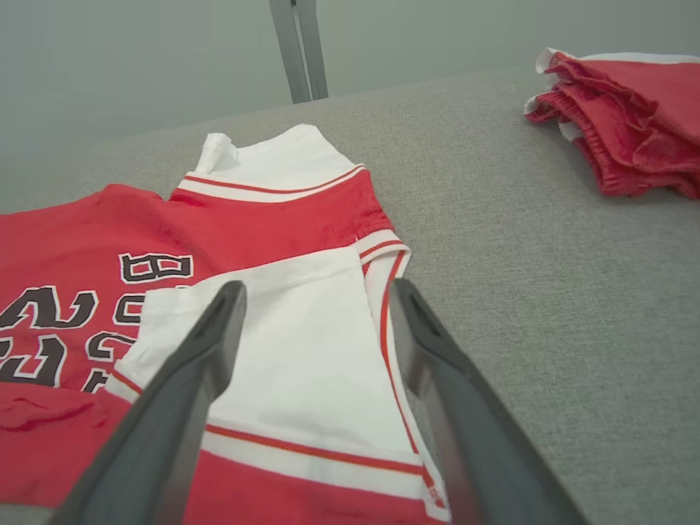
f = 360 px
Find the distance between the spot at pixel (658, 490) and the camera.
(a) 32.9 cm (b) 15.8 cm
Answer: b
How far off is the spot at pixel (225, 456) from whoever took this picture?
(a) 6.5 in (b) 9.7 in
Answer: a
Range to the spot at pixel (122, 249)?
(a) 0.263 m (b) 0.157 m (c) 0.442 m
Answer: a
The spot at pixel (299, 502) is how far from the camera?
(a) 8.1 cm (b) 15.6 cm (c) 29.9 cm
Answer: b
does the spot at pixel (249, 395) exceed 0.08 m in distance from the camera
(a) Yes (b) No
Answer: a
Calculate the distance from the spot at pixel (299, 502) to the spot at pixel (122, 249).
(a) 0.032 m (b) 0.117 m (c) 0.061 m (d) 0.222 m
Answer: d
